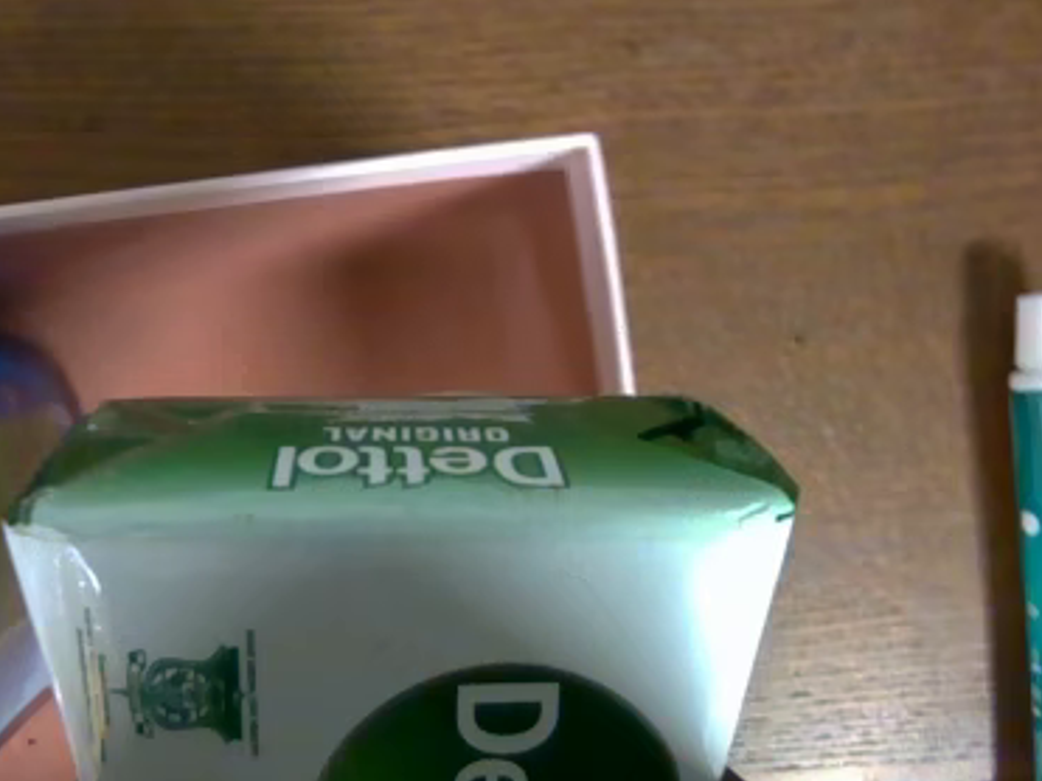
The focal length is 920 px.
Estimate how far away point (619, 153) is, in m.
0.226
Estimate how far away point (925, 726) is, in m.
0.243
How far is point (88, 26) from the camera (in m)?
0.215
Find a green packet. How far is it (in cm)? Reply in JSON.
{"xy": [397, 608], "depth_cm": 6.4}
